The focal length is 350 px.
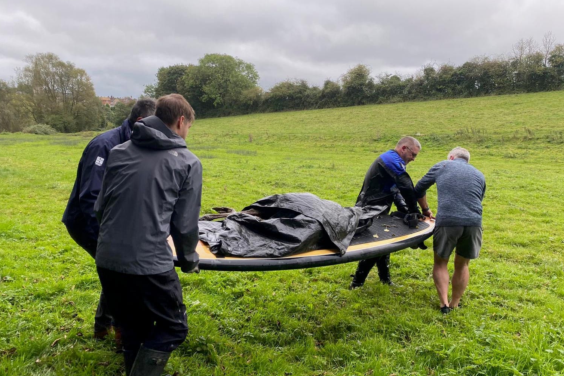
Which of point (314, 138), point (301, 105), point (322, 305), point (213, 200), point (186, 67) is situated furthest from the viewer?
point (186, 67)

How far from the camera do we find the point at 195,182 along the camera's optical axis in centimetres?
251

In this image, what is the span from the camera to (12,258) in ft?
17.2

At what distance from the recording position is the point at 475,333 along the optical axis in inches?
147

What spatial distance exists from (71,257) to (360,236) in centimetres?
441

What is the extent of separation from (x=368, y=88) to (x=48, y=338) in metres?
47.7

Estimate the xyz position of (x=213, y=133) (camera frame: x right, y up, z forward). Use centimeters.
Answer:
(-698, 553, 3622)

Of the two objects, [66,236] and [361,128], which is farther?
[361,128]

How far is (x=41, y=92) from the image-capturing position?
172 ft

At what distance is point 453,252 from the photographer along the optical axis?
6.39 metres

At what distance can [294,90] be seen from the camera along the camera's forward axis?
5068 centimetres

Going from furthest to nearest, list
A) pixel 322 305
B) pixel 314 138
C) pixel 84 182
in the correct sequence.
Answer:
pixel 314 138
pixel 322 305
pixel 84 182

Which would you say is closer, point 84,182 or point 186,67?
point 84,182

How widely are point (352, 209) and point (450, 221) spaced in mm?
1136

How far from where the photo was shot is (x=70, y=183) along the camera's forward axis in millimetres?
11726

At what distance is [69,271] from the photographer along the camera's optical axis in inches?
195

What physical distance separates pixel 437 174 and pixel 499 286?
2100mm

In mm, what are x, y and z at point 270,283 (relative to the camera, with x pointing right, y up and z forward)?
(-163, -1374, 5067)

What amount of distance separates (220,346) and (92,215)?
176cm

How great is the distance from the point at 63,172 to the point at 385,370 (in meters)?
14.1

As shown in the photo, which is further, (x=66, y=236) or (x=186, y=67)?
(x=186, y=67)

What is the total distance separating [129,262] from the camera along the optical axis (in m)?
2.31

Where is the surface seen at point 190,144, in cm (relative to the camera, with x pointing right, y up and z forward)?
(-756, 361, 2932)
